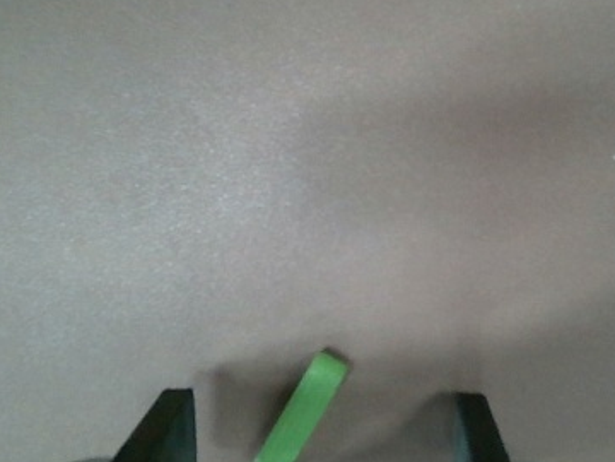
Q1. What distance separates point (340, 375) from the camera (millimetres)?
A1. 156 millimeters

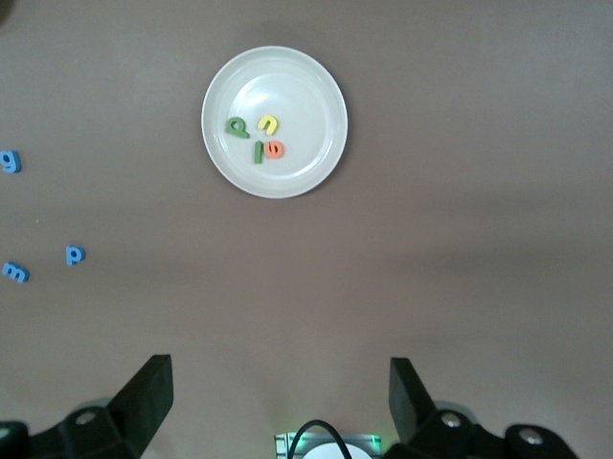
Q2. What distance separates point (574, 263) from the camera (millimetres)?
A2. 554 millimeters

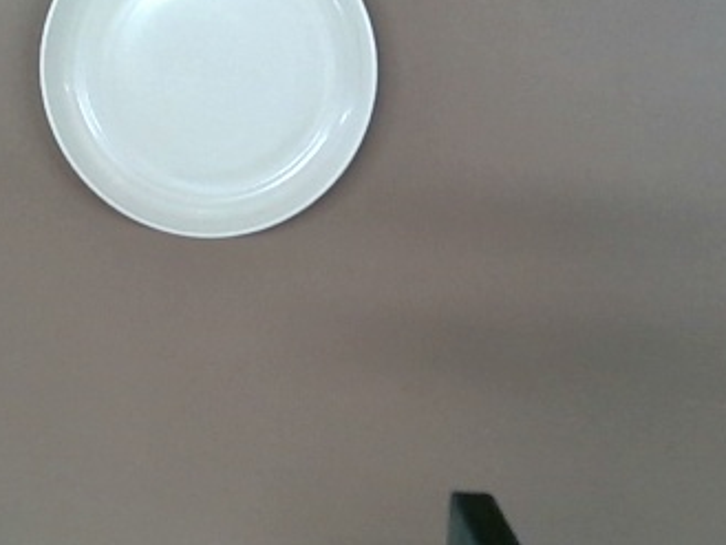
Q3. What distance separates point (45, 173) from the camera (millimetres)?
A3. 518 millimeters

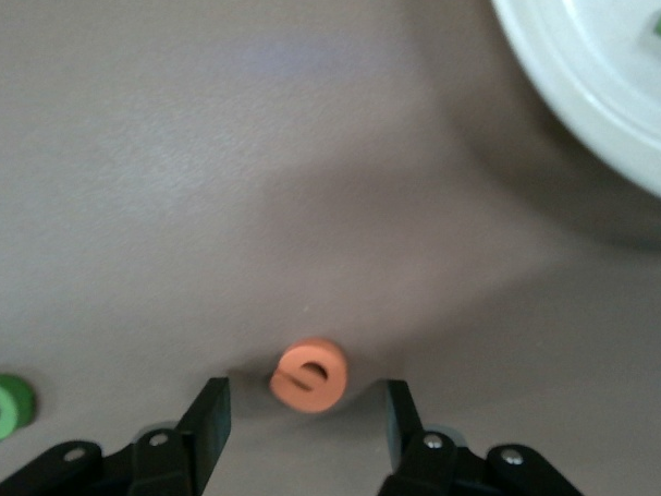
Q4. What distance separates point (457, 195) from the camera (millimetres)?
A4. 140 millimeters

